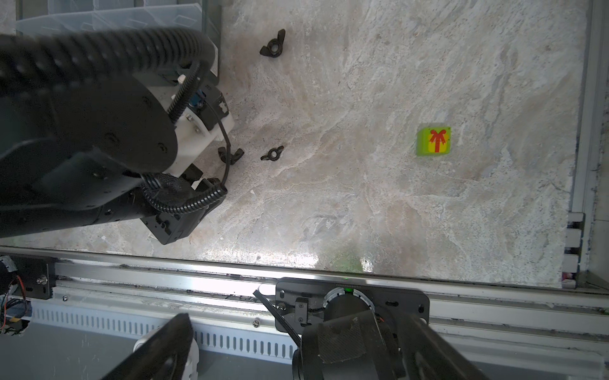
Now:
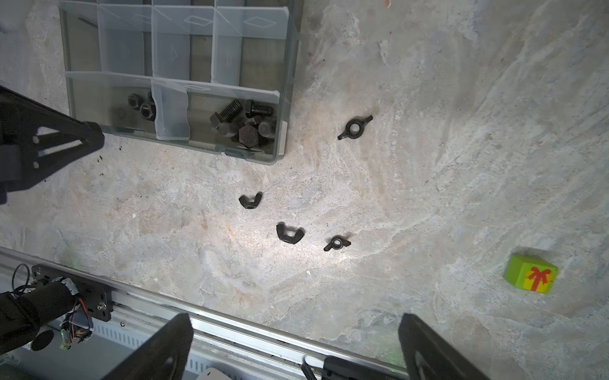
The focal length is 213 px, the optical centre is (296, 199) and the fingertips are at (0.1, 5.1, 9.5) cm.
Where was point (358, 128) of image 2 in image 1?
[278, 47]
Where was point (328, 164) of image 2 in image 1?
[257, 83]
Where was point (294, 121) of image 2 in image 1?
[225, 52]
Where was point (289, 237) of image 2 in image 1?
[230, 160]
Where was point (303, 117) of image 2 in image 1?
[233, 47]
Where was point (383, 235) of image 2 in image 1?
[312, 139]
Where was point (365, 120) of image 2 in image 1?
[280, 37]
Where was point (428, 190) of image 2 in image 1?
[341, 89]
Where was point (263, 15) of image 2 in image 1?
out of view
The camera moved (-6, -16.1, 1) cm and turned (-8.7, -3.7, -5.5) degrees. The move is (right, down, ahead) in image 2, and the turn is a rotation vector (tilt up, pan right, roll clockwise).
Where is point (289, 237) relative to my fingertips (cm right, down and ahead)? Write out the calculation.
Match in image 1: (230, 160)
Lens distortion: small
Without the rotation = (230, 160) rotated by (8.7, 3.7, 5.5) degrees = (248, 121)
Parallax in y = 121 - 237 = -116 px
Pixels from centre = 121 - 199 = -78 px
Depth = (focal length * move down - pixels from centre * move ahead) / parallax = (213 * (-16.1) - (-78) * 1) / (-116) = (-3429.3 - (-78)) / (-116) = -3351.3 / (-116) = 28.9 cm
Right of the camera ≈ -0.9 cm
Down from the camera ≈ 4.8 cm
Offset = (right, down, depth) - fingertips = (-0.9, 4.8, 28.9) - (0.1, 5.1, 9.5) = (-1.0, -0.3, 19.4) cm
Would closing now pinch that exact spot? no
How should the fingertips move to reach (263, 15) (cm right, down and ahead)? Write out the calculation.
Match in image 1: out of view, so can't triangulate
Depth ≈ 21.5 cm
Right of the camera ≈ -3.3 cm
Down from the camera ≈ -17.4 cm
Offset = (right, down, depth) - fingertips = (-3.3, -17.4, 21.5) - (0.1, 5.1, 9.5) = (-3.4, -22.5, 12.0) cm
Would closing now pinch that exact spot? no
